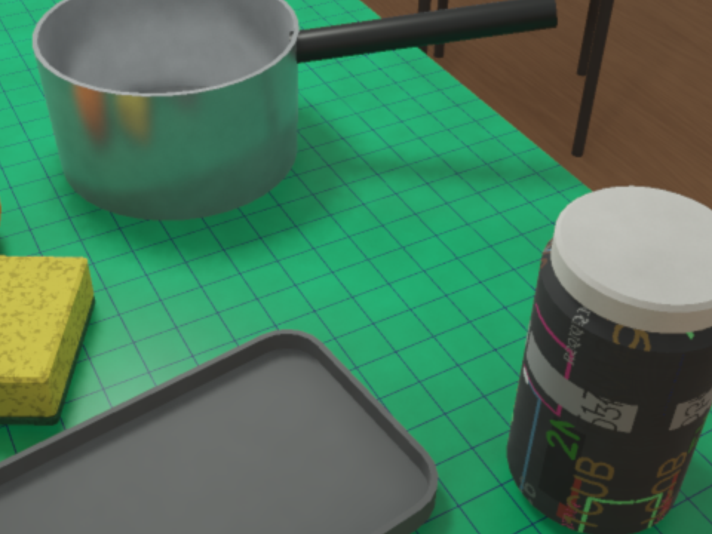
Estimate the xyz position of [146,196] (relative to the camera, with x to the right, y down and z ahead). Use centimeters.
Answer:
(-13.3, -4.5, 61.0)

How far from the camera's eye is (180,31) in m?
0.71

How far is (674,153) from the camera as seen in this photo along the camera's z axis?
87.47 inches

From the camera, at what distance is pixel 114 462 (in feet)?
1.57

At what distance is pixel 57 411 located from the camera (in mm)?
497

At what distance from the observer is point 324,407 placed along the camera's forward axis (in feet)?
1.66

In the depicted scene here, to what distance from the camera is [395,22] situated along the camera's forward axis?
611 mm

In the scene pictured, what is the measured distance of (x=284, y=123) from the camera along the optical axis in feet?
2.07

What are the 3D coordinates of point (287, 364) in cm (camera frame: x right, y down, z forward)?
(-3.7, 5.2, 52.7)

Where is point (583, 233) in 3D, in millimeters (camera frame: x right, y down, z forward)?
(92, -14, 388)

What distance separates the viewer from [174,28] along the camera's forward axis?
70.9 cm

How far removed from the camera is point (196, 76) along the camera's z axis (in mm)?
736
